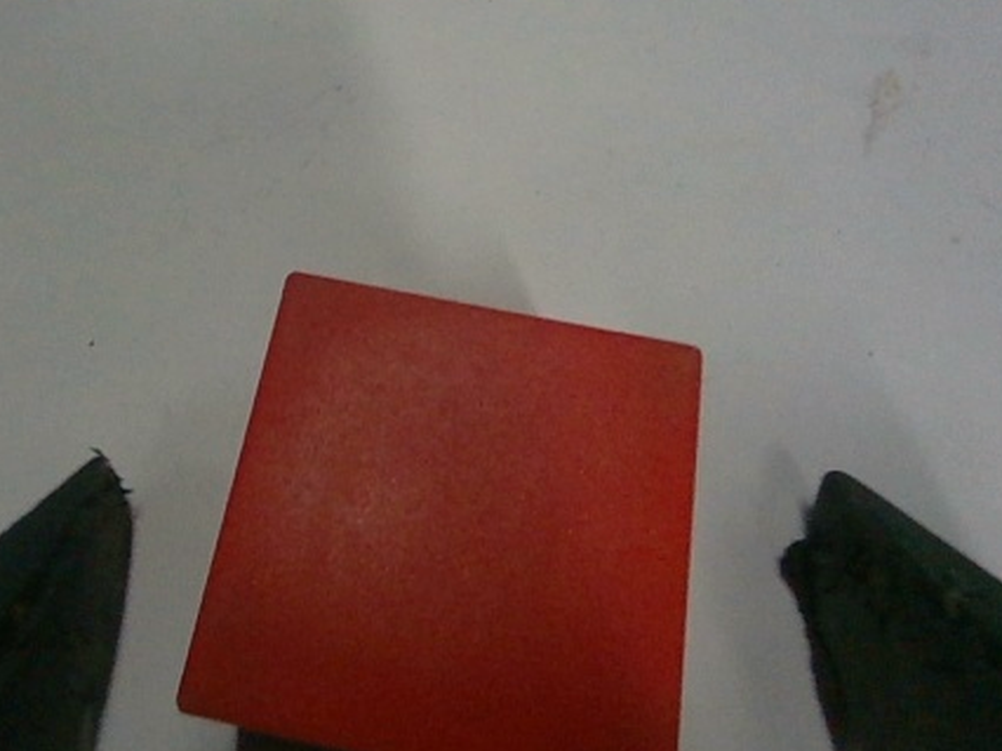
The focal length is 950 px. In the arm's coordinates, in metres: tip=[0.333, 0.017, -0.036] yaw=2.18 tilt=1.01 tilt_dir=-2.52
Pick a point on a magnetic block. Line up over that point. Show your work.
Magnetic block: pixel (455, 537)
Where the gripper would land: (464, 501)
Offset right in the picture ≈ -0.002 m
Offset up in the picture ≈ -0.008 m
Picture right, in the arm's axes = (cos(yaw), sin(yaw)) = (cos(2.18), sin(2.18)) = (-0.572, 0.820)
Picture up, in the arm's axes = (-sin(yaw), cos(yaw)) = (-0.820, -0.572)
Move = offset right × picture right + offset up × picture up = -0.002 × (-0.572, 0.820) + (-0.008) × (-0.820, -0.572) = (0.008, 0.003) m
New position = tip + move = (0.333, 0.017) + (0.008, 0.003) = (0.341, 0.020) m
Length of the move = √(0.008² + 0.003²) = 0.009 m
Lined up before moving (within 0.02 m)? 0.009 < 0.02, so yes
